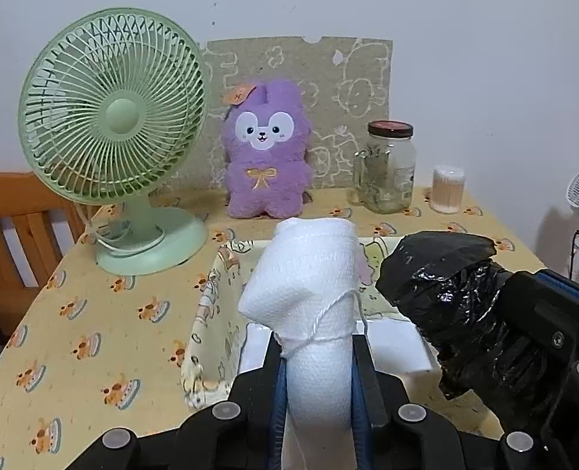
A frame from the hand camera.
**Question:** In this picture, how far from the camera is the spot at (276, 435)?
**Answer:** I'd estimate 7.5 cm.

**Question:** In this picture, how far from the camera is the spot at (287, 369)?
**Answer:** I'd estimate 10.0 cm.

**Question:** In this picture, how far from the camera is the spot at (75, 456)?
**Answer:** I'd estimate 21.3 cm.

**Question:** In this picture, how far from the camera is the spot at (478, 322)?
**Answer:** I'd estimate 12.0 cm.

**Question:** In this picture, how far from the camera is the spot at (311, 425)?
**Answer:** I'd estimate 9.8 cm.

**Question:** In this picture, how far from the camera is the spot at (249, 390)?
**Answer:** I'd estimate 8.7 cm.

